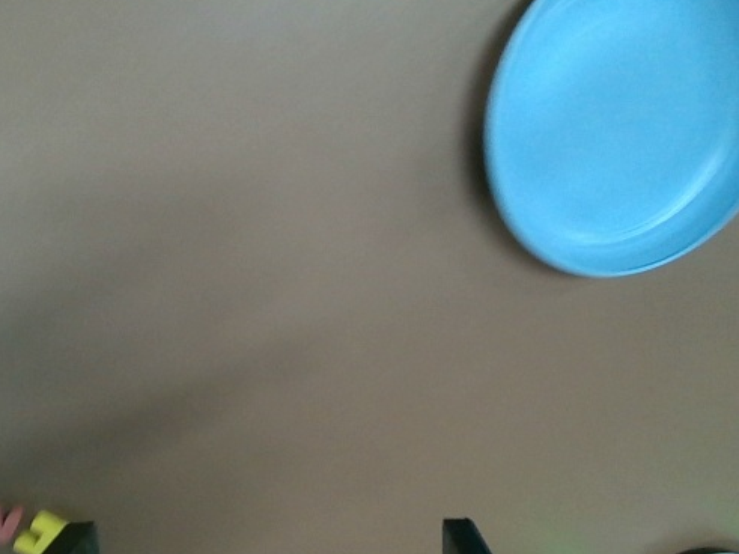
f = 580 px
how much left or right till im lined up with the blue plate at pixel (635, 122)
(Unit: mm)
right: 218 millimetres
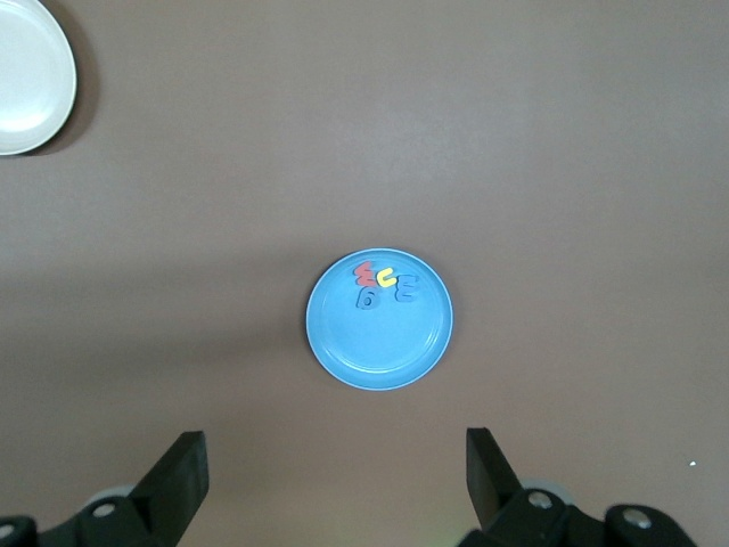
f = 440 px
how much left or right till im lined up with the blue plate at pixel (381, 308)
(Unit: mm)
right: 34 millimetres
